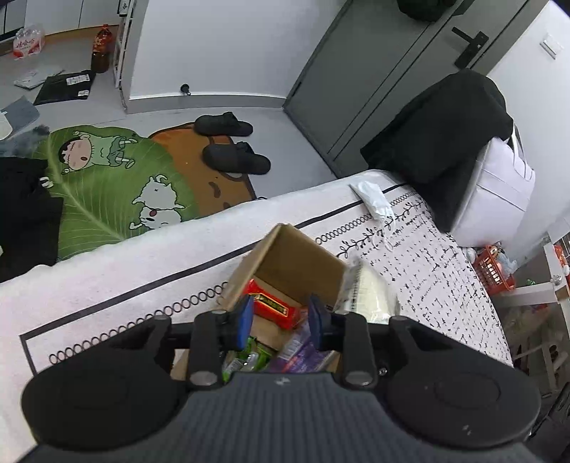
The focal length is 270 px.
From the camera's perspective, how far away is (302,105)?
53.56 inches

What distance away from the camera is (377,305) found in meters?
0.17

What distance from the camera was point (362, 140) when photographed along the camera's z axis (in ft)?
3.78

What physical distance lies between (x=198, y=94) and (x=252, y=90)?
311mm

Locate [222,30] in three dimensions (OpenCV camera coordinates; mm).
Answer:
(-248, -861, 838)

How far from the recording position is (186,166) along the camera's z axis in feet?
2.98

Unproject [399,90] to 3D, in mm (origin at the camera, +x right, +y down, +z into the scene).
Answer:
(508, -631, 934)

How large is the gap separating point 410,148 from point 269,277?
44.2 cm

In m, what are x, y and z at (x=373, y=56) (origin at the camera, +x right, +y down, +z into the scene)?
(0.421, -0.830, 0.958)

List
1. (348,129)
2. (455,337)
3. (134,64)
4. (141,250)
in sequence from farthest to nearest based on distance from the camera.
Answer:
(348,129), (134,64), (455,337), (141,250)

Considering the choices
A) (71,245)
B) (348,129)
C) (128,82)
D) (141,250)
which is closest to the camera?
(141,250)

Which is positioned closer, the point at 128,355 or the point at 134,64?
the point at 128,355

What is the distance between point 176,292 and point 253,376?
0.705 ft

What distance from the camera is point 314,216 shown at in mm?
388

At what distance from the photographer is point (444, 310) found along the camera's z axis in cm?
40.5

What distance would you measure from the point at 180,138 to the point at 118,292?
0.91 metres

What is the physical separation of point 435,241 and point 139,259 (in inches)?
21.43

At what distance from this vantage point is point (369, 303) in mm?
172

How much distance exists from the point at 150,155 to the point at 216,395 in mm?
996

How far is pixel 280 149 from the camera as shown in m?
1.24

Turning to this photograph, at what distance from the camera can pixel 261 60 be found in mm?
1085

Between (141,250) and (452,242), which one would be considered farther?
(452,242)

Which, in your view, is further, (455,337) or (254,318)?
(455,337)
